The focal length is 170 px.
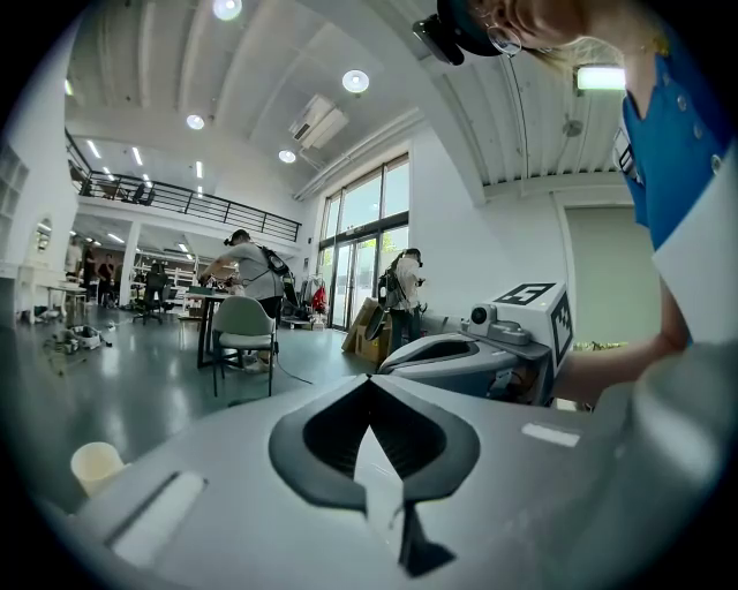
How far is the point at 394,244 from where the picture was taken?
3656mm

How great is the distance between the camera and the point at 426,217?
2800 millimetres

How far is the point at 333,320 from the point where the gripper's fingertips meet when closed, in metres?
4.801

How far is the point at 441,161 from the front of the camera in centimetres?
262.3

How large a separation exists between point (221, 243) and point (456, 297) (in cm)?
724.3

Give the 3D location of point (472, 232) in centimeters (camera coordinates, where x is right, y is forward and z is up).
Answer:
(152.5, 225.0, 83.5)

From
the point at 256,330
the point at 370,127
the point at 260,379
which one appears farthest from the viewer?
the point at 370,127

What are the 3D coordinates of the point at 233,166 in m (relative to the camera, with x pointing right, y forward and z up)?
(-4.499, 4.227, 4.132)

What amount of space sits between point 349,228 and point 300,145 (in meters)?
3.553

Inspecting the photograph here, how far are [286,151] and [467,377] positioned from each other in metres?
6.050

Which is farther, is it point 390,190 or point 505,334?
point 390,190

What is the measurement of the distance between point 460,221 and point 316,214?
468.0cm

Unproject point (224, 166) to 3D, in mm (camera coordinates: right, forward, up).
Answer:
(-4724, 4018, 4060)

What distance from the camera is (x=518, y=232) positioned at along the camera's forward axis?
5.932 feet

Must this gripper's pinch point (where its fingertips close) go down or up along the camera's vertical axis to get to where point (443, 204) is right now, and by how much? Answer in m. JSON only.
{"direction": "up", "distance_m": 1.461}

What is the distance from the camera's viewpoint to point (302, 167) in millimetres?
5347

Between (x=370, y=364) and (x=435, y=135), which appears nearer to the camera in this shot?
(x=370, y=364)

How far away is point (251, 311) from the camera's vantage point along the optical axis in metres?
1.083

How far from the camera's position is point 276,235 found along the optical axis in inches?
221.64

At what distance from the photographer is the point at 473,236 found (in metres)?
2.238

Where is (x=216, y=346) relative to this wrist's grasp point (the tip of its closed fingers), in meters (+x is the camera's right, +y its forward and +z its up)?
(-1.186, 0.956, -0.392)

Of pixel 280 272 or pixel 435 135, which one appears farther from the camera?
pixel 435 135

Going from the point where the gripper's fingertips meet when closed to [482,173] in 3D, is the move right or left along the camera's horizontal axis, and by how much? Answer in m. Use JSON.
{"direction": "right", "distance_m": 1.552}

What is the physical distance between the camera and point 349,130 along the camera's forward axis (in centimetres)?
397.2

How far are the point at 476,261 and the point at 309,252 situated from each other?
4.819 metres

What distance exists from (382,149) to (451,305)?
13.426 feet

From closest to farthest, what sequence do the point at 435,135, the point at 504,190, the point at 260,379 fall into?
the point at 260,379 → the point at 504,190 → the point at 435,135
